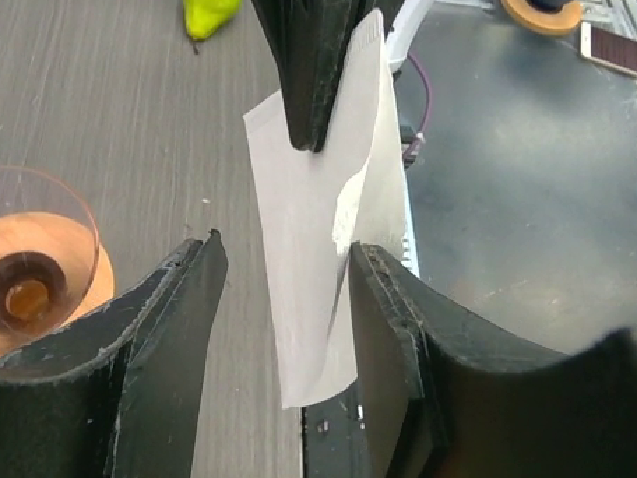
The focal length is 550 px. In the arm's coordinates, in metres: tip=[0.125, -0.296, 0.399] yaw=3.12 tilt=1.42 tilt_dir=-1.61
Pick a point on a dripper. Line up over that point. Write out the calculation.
Dripper: pixel (6, 285)
Going straight down, the gripper lands at: (228, 431)
Offset right in the image ≈ -0.162 m
Offset up in the image ≈ 0.073 m
Image right, in the arm's axes = (cos(yaw), sin(yaw)) = (cos(3.12), sin(3.12)) = (-1.000, 0.022)
Image up, in the arm's axes = (-sin(yaw), cos(yaw)) = (-0.022, -1.000)
Move = offset right × image right + offset up × image up = -0.162 × (-1.000, 0.022) + 0.073 × (-0.022, -1.000) = (0.160, -0.077) m
Target = tip + move = (0.125, -0.296) + (0.160, -0.077) = (0.285, -0.373) m
Distance to move = √(0.160² + (-0.077)²) = 0.178 m
Lined up to begin with (within 0.02 m)? 0.178 ≥ 0.02, so no
